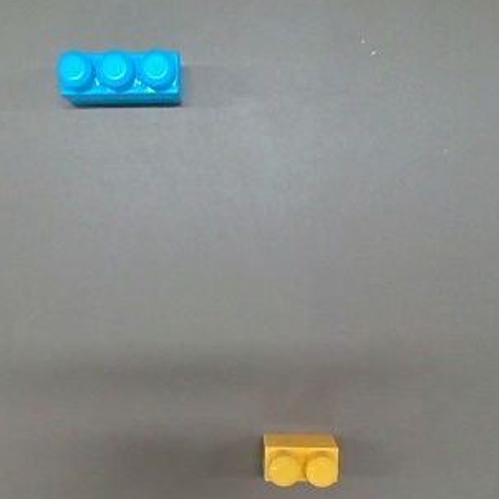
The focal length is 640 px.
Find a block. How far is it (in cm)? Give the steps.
Pixel: (115, 77)
Endpoints: (58, 77), (181, 77)
Size in pixels = 181 - 58 = 123 px
True size ≈ 9.4 cm
Depth = focal length * true size / size in pixels = 640 * 9.4 / 123 = 48.9 cm
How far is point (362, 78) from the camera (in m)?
0.531
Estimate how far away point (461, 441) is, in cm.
57.9
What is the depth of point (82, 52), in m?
0.535
